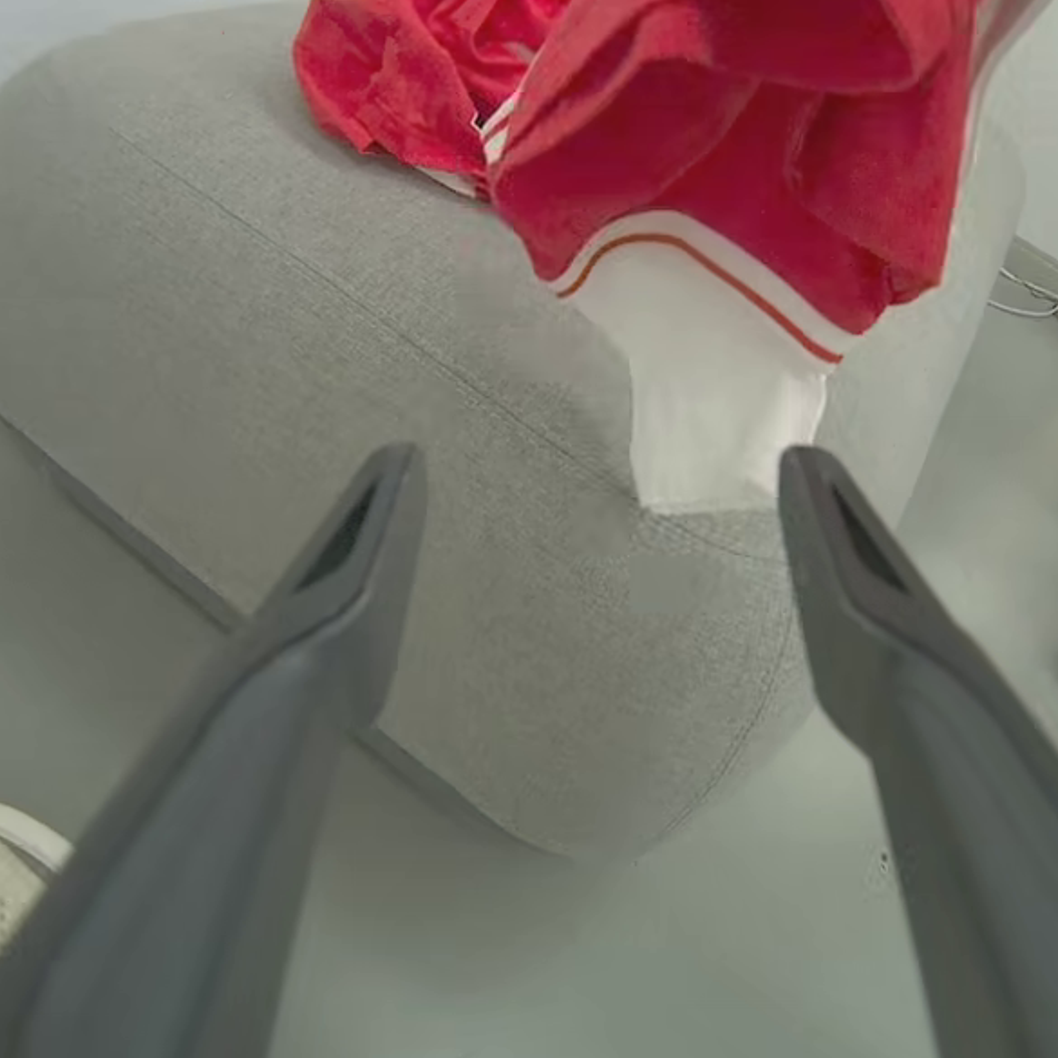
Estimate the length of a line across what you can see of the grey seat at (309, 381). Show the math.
Actual size ≈ 47.9 cm
Edge pixels: (23, 71), (698, 804)
Size in pixels = √((698 - 23)² + (804 - 71)²) = 996 px
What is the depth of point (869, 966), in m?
0.556
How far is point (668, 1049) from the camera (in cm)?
47.7
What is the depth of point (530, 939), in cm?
49.4
